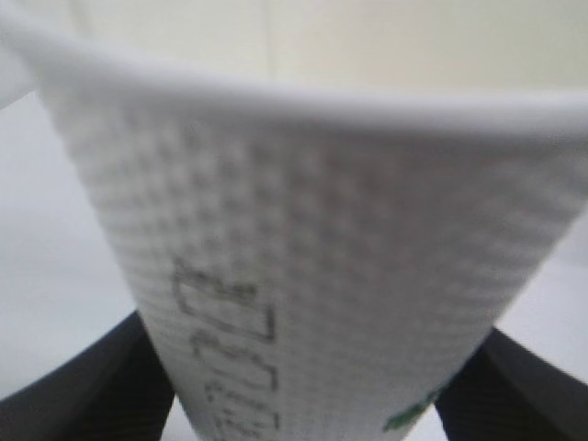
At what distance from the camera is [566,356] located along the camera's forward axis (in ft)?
0.855

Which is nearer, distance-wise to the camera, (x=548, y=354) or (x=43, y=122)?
(x=548, y=354)

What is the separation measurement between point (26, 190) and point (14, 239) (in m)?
0.061

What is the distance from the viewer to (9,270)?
0.304 m

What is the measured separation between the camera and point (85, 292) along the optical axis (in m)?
0.291

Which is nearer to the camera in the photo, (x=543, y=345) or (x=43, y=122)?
(x=543, y=345)

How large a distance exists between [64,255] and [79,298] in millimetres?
44

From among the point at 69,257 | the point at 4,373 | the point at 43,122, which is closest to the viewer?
the point at 4,373

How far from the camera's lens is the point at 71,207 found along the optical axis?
35.9cm

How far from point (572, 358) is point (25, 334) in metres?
0.315

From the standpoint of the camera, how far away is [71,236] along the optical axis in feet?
1.091

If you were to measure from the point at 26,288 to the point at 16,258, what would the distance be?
0.032 m

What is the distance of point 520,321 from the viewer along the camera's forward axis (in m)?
0.280

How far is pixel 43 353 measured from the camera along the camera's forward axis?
0.256 metres

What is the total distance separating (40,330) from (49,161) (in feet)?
0.636

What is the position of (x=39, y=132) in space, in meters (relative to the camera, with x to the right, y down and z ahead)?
(-0.249, -0.071, 0.445)

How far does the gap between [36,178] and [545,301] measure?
400 mm

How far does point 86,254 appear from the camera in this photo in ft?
1.043

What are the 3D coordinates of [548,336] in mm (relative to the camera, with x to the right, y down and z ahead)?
(152, 78, 271)

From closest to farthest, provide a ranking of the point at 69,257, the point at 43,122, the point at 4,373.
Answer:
1. the point at 4,373
2. the point at 69,257
3. the point at 43,122

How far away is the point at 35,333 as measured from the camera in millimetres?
266

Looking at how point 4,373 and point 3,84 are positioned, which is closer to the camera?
point 4,373

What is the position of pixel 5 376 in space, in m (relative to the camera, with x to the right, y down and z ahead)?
(-0.154, 0.091, 0.243)
